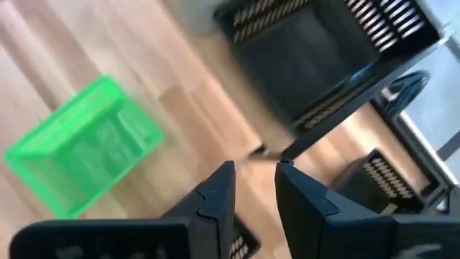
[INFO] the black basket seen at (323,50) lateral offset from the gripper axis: Right 0.075 m
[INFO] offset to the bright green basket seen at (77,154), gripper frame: Left 0.234 m; down 0.092 m; forward 0.202 m
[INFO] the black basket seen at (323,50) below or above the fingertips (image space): Above
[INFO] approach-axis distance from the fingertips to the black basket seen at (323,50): 0.140 m
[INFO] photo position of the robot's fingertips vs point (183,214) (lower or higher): Higher
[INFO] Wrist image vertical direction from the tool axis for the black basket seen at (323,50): Up
